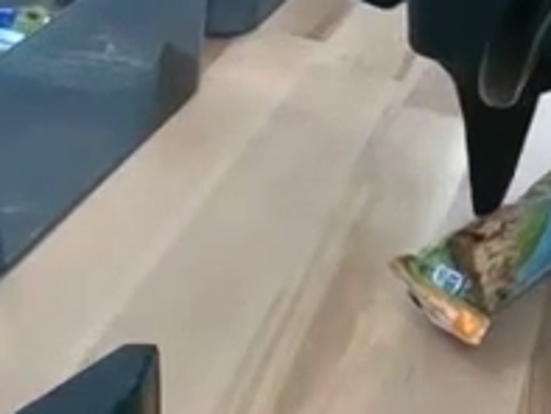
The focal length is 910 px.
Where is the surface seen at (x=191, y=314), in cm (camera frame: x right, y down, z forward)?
(-2.8, 3.7, 31.0)

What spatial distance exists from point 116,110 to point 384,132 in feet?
0.38

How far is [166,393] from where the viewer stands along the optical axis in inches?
11.11

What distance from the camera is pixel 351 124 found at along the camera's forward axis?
0.40 meters

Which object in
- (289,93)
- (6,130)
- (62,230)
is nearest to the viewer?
(6,130)

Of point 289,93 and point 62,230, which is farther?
point 289,93

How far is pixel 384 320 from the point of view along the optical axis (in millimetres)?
306

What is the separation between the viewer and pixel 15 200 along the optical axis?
31.9cm

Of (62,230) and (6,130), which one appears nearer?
(6,130)

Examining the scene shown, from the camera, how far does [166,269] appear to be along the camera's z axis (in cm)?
32.7

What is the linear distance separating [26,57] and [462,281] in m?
0.16

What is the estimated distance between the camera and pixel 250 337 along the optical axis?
30.1cm

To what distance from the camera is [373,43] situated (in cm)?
46.4

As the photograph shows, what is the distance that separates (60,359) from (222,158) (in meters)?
0.12

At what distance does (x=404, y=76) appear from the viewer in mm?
438

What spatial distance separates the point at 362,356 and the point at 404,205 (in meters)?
0.08

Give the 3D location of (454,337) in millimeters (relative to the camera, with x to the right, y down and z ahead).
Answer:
(60, 44, 300)

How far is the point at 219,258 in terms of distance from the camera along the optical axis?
0.33 metres

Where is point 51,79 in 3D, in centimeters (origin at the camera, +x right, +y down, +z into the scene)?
(-7.7, -4.4, 31.5)

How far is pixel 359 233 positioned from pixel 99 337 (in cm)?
10.5

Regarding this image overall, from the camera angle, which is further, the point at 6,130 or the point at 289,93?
the point at 289,93

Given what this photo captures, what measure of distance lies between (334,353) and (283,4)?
260 mm

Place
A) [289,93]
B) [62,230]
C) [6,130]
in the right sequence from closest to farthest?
1. [6,130]
2. [62,230]
3. [289,93]
